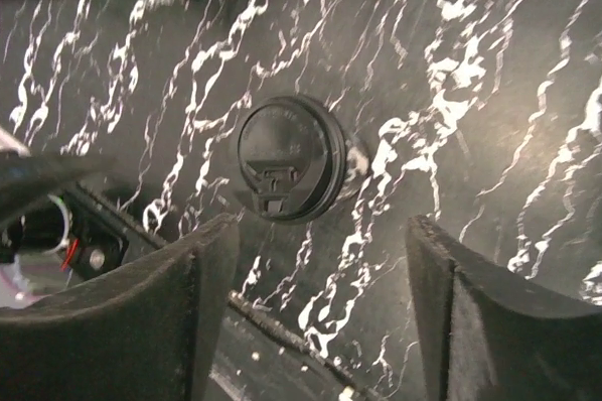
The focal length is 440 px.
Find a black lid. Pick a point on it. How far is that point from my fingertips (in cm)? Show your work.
Where the fingertips would meet: pixel (318, 223), depth ≈ 14.9 cm
Black lid: pixel (289, 141), depth ≈ 28.7 cm
Forward = object depth − fingertip depth = 28.7 − 14.9 = 13.8 cm
Right of the fingertips ≈ -2.7 cm
Down from the fingertips ≈ -3.7 cm
Distance = √(forward² + right² + down²) = √(13.8² + (-2.7)² + (-3.7)²) = 14.5 cm
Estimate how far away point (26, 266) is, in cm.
53.3
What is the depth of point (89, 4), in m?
0.508
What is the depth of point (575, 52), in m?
0.323
